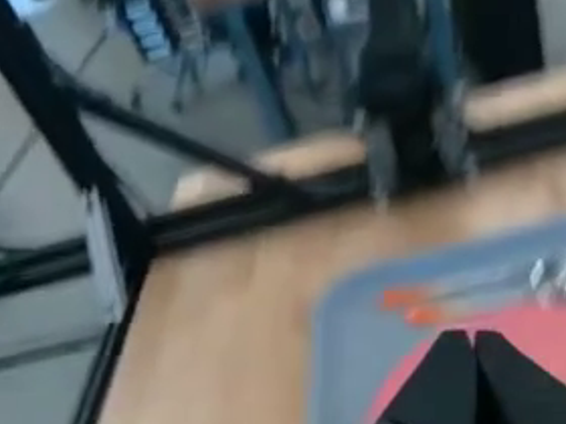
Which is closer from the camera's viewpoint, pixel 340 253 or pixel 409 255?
pixel 409 255

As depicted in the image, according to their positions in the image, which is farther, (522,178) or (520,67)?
(520,67)

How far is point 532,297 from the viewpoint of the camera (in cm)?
55.2

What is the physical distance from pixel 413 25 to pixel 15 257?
59.5 centimetres

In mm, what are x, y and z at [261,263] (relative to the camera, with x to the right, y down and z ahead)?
(-21, 60, 756)

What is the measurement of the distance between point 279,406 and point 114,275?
0.297 meters

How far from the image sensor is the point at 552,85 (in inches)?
33.25

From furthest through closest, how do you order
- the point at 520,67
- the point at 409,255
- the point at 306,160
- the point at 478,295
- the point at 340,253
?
the point at 520,67 > the point at 306,160 > the point at 340,253 > the point at 409,255 > the point at 478,295

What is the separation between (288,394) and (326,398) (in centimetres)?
3.9

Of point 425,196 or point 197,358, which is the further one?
point 425,196

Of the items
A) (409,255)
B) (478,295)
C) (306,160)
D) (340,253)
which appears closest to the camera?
(478,295)

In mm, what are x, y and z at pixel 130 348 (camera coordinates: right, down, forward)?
(-155, 144, 711)

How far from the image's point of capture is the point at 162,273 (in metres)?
0.810

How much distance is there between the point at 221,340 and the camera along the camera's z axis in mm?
669

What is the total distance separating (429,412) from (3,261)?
935 millimetres

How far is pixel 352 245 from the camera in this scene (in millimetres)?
723

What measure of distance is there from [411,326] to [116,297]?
348mm

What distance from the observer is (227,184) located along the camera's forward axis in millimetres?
912

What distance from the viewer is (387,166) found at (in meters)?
0.738

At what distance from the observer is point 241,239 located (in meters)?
0.812

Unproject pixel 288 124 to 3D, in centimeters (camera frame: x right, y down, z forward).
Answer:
(3.4, -34.6, 267.2)

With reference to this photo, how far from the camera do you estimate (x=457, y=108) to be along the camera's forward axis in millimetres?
739
